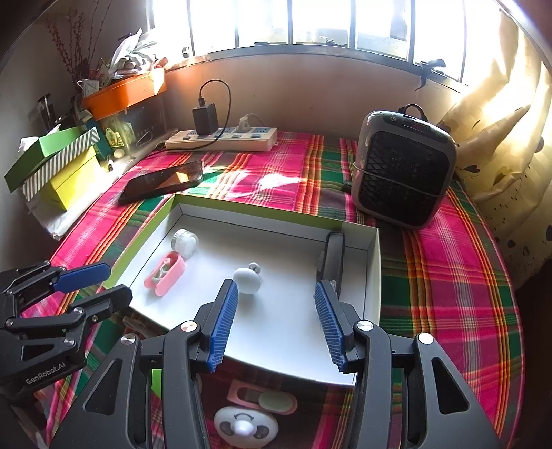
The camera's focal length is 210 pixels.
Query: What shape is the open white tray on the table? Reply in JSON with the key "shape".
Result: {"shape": "rectangular"}
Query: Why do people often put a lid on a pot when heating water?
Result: A lid keeps the heat in, so the water boils faster.
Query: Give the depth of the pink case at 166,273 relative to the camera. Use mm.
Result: 190mm
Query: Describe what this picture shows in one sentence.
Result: Black robot gripper fingers with blue parts reach over an open white tray of small items on a table with a plaid cloth, in front of a bright window.
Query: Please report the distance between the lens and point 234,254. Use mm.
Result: 221mm
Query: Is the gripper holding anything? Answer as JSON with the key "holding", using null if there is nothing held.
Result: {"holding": null}
